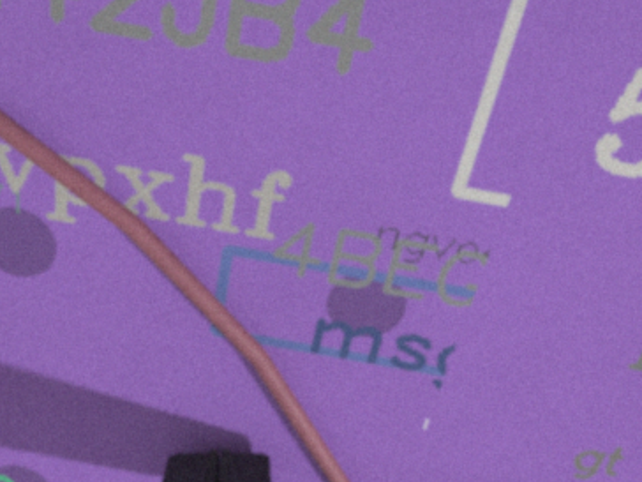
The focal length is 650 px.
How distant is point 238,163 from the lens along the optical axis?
8.7 centimetres

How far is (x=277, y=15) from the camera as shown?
7.8cm

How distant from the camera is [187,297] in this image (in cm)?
9.4

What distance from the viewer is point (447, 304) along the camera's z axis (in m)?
0.10
